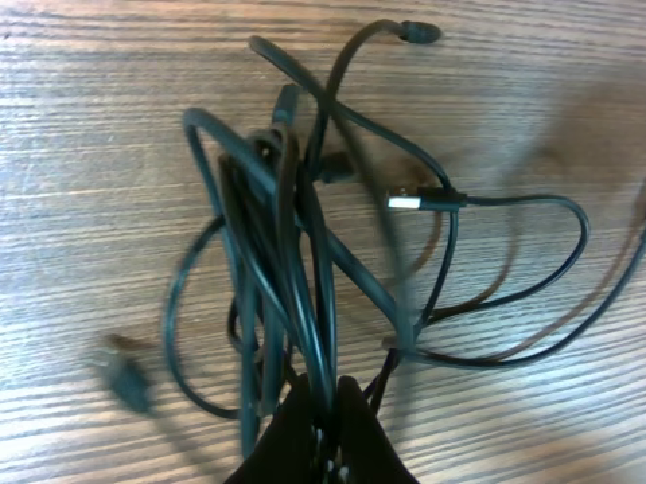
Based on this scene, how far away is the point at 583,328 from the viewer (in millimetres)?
247

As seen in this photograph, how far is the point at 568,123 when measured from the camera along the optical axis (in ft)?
0.661

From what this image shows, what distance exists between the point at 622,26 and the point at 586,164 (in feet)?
0.206

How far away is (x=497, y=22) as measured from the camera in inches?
6.96

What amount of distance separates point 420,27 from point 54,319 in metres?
0.177

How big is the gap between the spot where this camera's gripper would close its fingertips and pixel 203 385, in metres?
0.111

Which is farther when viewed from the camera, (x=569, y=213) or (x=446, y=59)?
(x=569, y=213)

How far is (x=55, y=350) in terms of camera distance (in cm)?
16.7

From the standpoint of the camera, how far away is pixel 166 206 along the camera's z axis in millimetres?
162

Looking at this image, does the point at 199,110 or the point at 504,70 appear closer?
the point at 199,110

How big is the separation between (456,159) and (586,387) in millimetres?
179

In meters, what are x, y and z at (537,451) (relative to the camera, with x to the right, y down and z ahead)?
(0.135, 0.131, 0.269)

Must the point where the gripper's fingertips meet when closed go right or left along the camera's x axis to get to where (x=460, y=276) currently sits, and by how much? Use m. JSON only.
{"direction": "right", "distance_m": 0.066}

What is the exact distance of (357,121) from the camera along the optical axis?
0.567 ft

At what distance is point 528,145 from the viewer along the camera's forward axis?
199mm

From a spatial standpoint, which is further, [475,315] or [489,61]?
[475,315]

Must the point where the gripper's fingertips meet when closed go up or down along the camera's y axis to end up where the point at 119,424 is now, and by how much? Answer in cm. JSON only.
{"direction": "down", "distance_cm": 4.3}

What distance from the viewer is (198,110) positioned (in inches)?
6.00

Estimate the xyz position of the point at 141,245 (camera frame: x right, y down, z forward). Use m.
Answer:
(-0.068, 0.001, 0.164)

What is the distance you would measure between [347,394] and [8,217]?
0.136m

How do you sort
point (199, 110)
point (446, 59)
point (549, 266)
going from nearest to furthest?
point (199, 110), point (446, 59), point (549, 266)

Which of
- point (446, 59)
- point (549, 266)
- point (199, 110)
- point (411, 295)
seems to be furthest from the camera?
point (549, 266)

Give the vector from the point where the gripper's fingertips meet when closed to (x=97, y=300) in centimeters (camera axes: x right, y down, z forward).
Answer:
(-8.6, -1.2, 7.0)

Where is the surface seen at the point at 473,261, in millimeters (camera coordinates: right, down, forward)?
(73, 9, 210)

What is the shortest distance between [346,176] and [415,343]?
0.302ft

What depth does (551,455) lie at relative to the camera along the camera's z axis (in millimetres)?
274

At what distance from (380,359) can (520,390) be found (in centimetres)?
9.7
